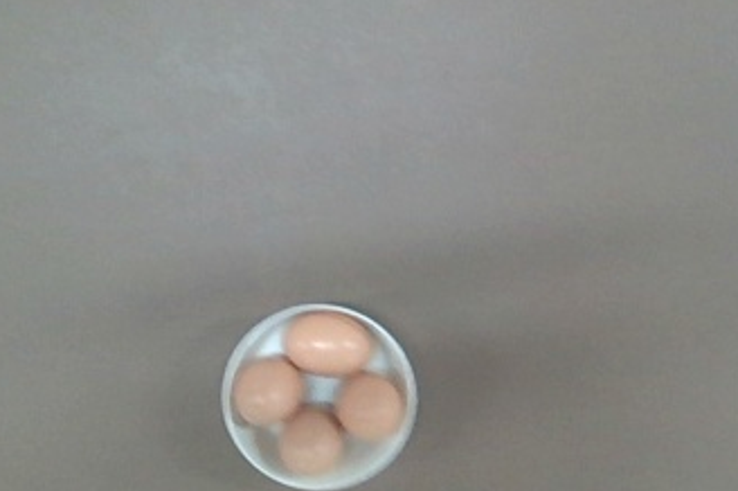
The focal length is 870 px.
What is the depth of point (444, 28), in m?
0.573
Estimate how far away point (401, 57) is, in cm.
57.3
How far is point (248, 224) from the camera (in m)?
0.578
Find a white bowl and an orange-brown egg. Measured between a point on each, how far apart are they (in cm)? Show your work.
White bowl: pixel (365, 458), depth ≈ 55.6 cm
Orange-brown egg: pixel (372, 402), depth ≈ 54.6 cm
Offset in the image plane ≈ 3.8 cm
Depth offset = 55.6 − 54.6 = 1.0 cm
Straight-line distance = √(offset in the image plane² + depth offset²) = √(3.8² + 1.0²) = 3.9 cm
